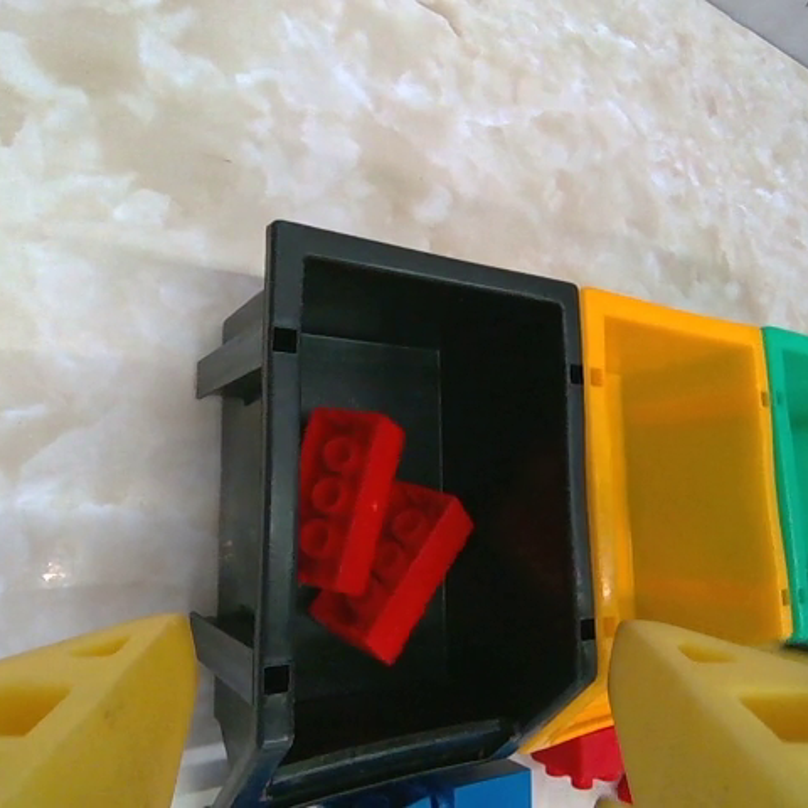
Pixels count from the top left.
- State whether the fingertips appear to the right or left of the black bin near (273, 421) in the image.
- Right
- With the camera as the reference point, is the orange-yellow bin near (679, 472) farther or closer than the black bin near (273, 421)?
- Farther
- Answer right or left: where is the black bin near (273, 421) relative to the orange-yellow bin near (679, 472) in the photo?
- Left
